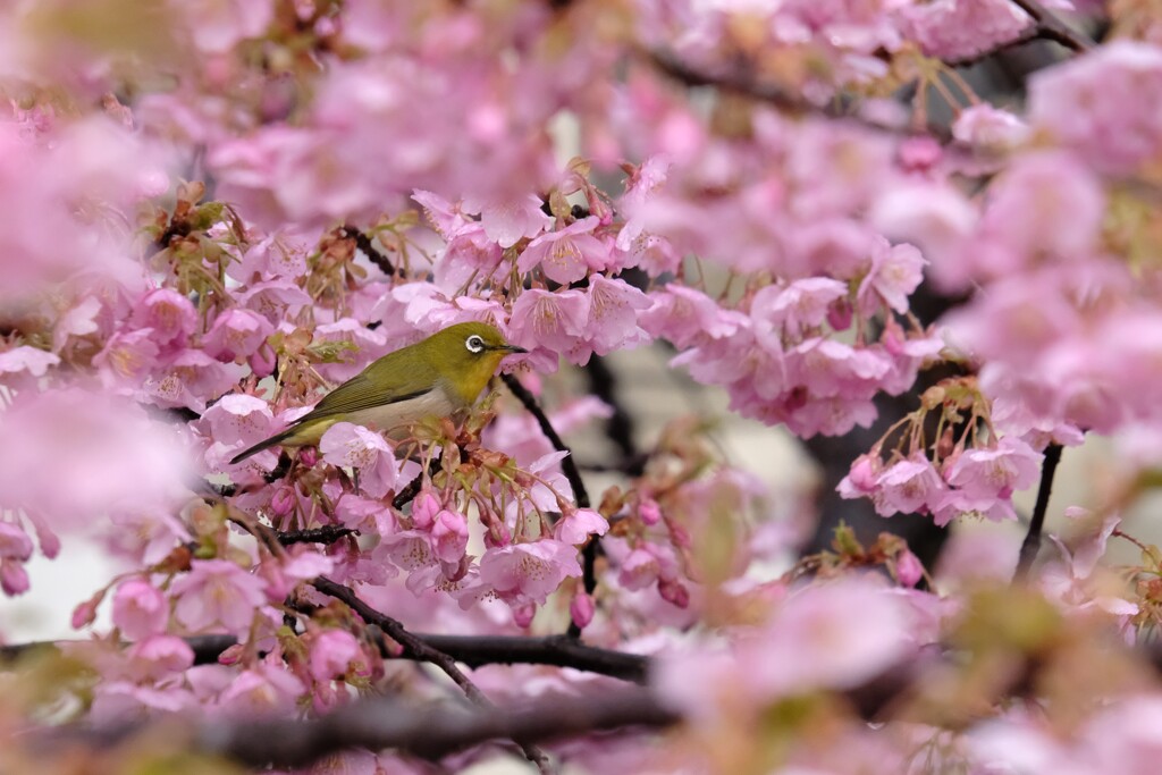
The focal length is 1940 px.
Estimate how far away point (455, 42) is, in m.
0.419
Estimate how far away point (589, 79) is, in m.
0.429
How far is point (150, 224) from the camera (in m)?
0.614
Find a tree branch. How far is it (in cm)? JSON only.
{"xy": [569, 474], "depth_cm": 68.6}
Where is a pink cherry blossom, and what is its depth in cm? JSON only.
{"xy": [687, 317], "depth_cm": 66.7}
